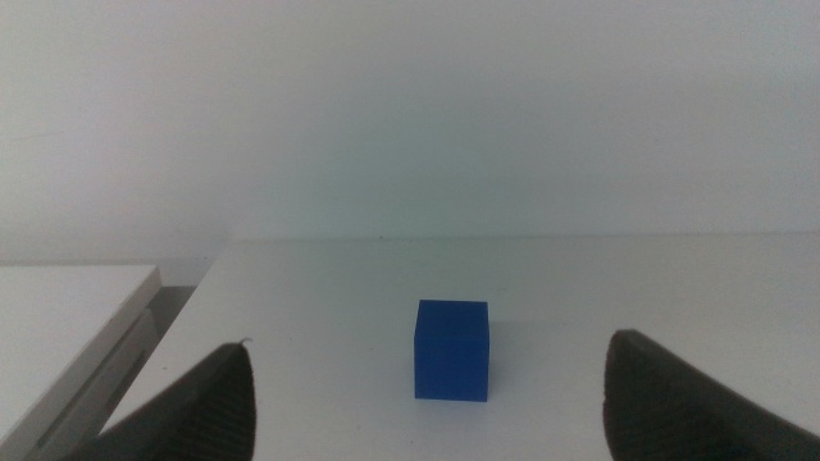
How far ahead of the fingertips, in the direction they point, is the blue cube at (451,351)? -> ~23 cm
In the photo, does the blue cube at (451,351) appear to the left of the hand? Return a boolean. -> False
